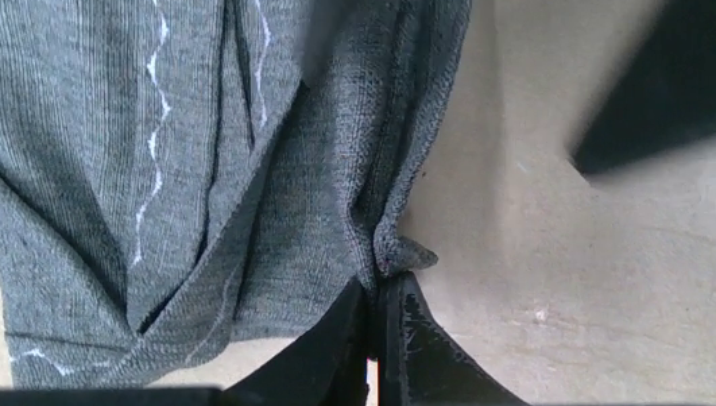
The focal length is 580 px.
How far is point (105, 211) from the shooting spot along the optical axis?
0.184 meters

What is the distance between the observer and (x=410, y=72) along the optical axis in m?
0.155

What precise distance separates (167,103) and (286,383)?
114 mm

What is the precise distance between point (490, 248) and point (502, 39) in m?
0.059

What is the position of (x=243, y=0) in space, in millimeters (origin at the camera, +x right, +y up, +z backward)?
(-31, 56, -163)

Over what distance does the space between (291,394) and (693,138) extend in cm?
9.7

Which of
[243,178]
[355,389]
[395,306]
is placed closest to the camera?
[355,389]

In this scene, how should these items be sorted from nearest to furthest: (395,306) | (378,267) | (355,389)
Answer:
(355,389)
(395,306)
(378,267)

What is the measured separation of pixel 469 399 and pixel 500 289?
0.097 metres

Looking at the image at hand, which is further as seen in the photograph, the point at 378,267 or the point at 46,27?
the point at 46,27

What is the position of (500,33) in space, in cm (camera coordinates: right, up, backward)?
(3.8, 4.6, -15.2)

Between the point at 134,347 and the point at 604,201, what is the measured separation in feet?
0.478

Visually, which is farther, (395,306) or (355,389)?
(395,306)

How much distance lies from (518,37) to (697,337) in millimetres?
99

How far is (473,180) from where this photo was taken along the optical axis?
0.163m

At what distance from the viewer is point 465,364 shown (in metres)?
0.090

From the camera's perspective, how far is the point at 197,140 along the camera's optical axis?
174 millimetres

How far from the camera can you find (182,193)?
0.585ft

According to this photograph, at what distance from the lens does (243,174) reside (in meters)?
0.172

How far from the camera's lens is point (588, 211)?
157 millimetres

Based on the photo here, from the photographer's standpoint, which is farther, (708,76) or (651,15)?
(651,15)

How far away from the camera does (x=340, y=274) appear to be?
17.6 centimetres

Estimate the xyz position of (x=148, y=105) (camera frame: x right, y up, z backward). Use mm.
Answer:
(-61, 29, -176)
